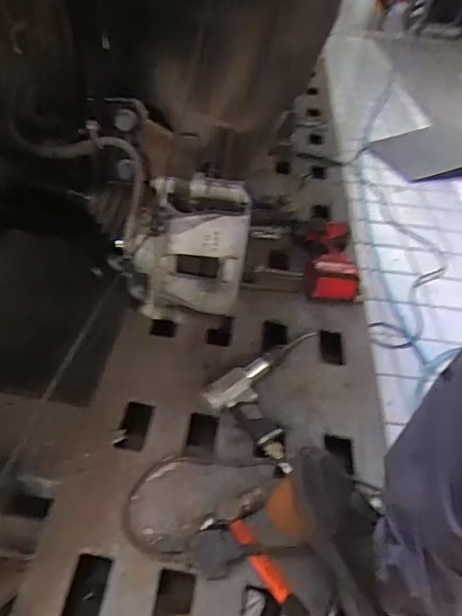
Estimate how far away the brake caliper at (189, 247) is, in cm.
64.5
